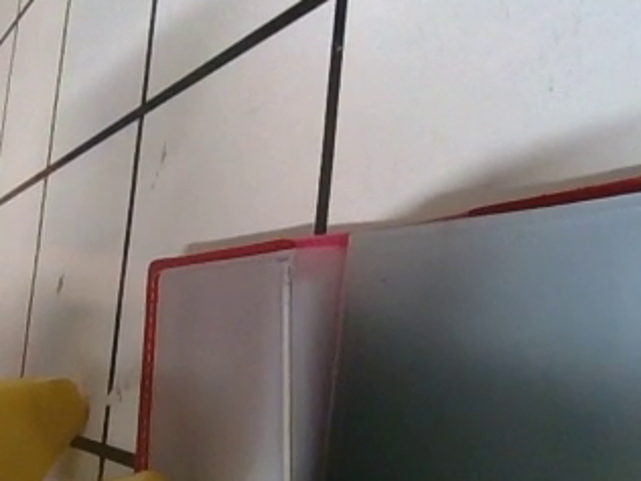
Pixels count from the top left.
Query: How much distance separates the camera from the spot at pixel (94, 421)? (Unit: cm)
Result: approx. 23.1 cm
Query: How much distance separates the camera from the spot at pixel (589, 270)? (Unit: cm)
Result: approx. 8.7 cm
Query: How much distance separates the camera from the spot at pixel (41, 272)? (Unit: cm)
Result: approx. 30.7 cm
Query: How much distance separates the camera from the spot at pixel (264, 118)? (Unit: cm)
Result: approx. 17.6 cm
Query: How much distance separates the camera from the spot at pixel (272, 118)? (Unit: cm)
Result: approx. 17.3 cm
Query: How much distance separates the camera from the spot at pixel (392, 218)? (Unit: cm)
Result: approx. 13.3 cm
